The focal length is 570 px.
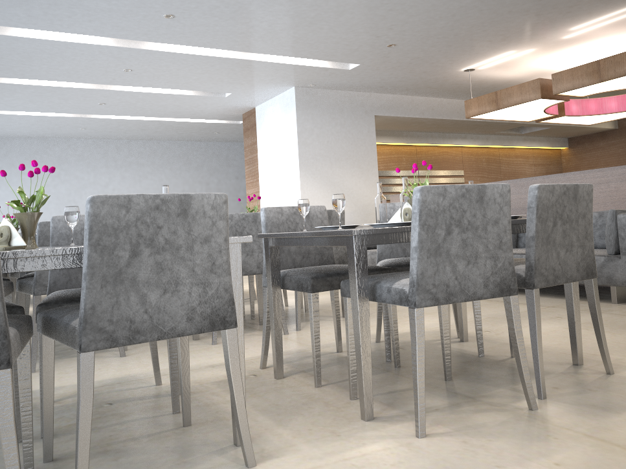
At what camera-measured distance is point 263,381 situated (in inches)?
99.4

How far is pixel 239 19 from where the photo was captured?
16.0ft

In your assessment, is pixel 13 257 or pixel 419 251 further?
pixel 419 251

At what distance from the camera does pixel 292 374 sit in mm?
2605

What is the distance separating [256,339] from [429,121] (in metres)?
6.17

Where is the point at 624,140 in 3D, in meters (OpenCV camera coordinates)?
(5.86, -1.78, 10.64)

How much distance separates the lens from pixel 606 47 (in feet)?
20.9

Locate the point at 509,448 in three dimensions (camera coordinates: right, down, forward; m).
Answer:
(0.55, 0.60, 1.65)

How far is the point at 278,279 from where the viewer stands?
2.54 m

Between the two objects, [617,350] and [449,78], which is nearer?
[617,350]

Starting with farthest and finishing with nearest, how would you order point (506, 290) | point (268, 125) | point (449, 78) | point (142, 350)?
1. point (268, 125)
2. point (449, 78)
3. point (142, 350)
4. point (506, 290)

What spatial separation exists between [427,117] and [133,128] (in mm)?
4920

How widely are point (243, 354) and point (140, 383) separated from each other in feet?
3.35

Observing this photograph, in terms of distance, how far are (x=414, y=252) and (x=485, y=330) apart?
1.75 meters

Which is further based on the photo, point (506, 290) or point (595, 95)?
point (595, 95)

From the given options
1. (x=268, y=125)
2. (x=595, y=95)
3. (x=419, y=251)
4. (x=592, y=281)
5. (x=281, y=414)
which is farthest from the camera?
(x=595, y=95)

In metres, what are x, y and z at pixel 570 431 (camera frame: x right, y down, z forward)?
(0.76, 0.58, 1.75)

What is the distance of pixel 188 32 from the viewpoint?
5138 mm

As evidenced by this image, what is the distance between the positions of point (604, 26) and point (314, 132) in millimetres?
3561

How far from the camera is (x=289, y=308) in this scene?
470cm

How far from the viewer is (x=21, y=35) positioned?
5.01 m

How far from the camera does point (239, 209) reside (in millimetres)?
11830

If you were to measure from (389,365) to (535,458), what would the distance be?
112 cm
